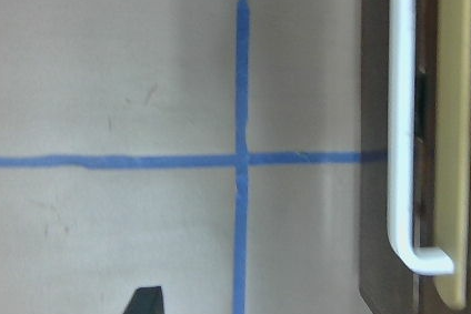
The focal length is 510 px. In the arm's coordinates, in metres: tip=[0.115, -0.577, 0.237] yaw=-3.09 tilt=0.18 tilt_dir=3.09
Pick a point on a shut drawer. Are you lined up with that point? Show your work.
Shut drawer: pixel (377, 63)
Where the gripper would land: (236, 146)
Error right in the image ~ 0.102 m
Error up in the image ~ 0.063 m
Image right, in the arm's axes = (cos(yaw), sin(yaw)) = (cos(-3.09), sin(-3.09)) = (-0.999, -0.052)
Image up, in the arm's axes = (-sin(yaw), cos(yaw)) = (0.052, -0.999)
Move = error right * image right + error up * image up = 0.102 * (-0.999, -0.052) + 0.063 * (0.052, -0.999) = (-0.099, -0.068) m
Goal = tip + move = (0.115, -0.577) + (-0.099, -0.068) = (0.016, -0.645) m
Length of the move = sqrt((-0.099)**2 + (-0.068)**2) = 0.120 m
Lined up (within 0.02 m)? 0.120 >= 0.02, so no
